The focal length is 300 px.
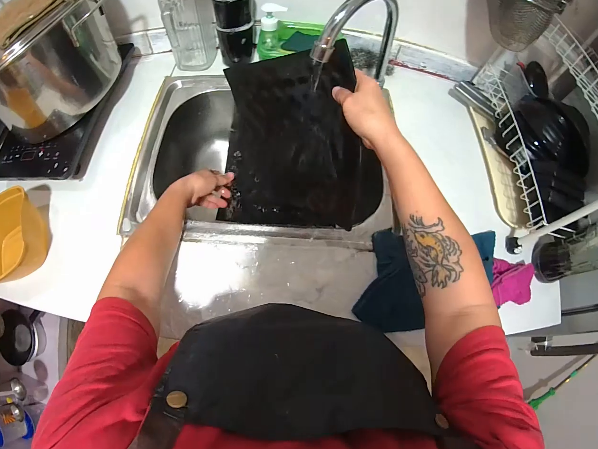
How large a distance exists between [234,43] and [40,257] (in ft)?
1.757

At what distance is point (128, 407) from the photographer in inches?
5.79

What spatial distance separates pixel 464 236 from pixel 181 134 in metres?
0.548

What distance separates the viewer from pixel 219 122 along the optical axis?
624mm

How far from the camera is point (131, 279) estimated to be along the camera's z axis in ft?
0.945

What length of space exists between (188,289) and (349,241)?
24.6cm

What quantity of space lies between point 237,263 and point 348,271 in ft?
0.524

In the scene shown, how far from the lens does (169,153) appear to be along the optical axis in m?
0.567

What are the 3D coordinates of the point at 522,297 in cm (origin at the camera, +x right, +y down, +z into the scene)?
(41.4, 12.6, 41.1)

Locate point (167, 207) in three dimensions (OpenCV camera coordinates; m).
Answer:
(-0.185, -0.026, 0.387)

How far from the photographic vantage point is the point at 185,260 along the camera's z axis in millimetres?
406

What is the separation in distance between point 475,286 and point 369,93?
235 millimetres

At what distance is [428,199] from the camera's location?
28.3 cm

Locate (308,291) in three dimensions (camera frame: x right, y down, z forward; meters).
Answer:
(0.013, 0.094, 0.409)

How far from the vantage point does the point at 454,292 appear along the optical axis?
0.842ft

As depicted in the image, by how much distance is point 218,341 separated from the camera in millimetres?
241

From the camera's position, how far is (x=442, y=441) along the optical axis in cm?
14.5
